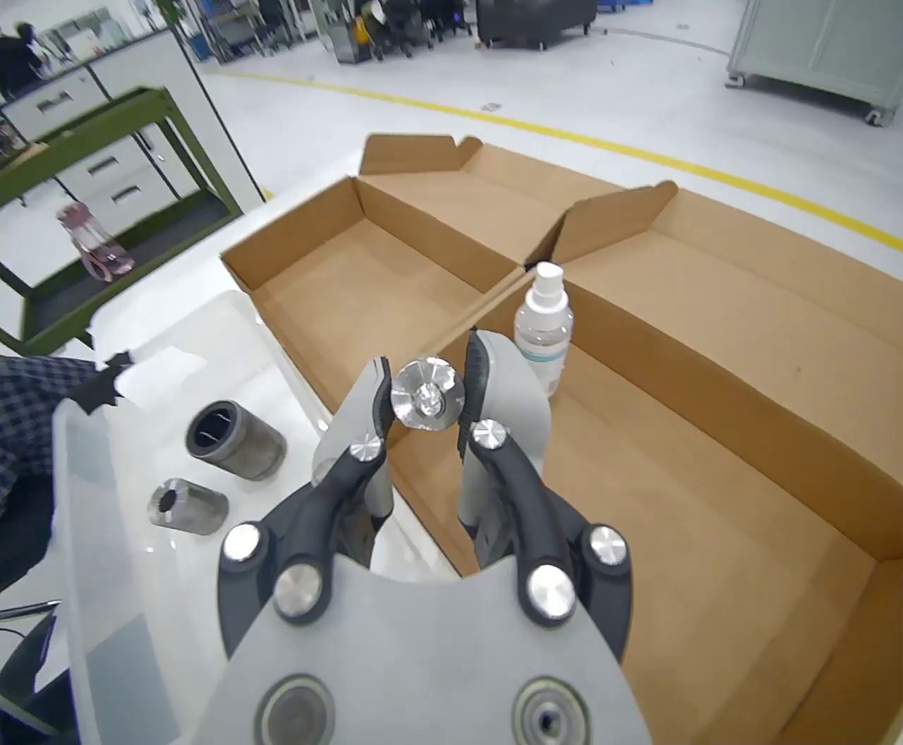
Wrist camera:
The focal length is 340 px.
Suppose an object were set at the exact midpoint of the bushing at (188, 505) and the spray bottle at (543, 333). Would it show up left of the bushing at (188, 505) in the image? No.
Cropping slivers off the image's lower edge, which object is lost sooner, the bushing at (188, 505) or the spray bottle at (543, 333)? The bushing.
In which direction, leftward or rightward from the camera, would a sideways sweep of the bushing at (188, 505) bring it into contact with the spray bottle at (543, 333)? Rightward.
